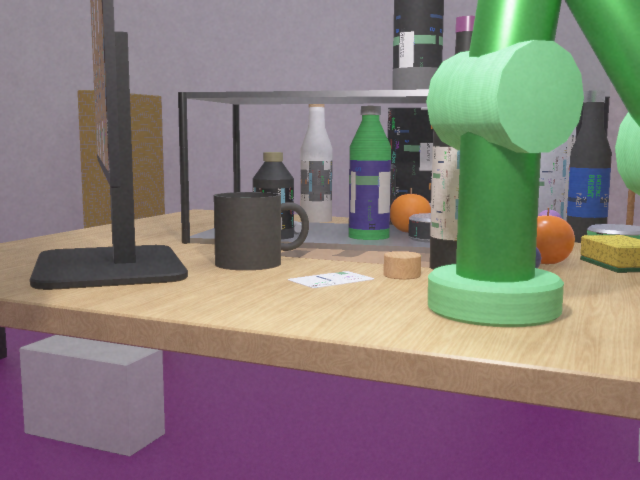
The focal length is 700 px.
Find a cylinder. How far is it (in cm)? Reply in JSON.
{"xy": [402, 265], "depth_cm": 80.0}
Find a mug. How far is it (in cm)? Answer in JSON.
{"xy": [252, 230], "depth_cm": 84.6}
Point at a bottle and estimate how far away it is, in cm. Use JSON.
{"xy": [369, 179], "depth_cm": 103.0}
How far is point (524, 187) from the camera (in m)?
0.613
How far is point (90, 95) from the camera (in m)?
2.873
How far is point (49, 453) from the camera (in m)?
2.300
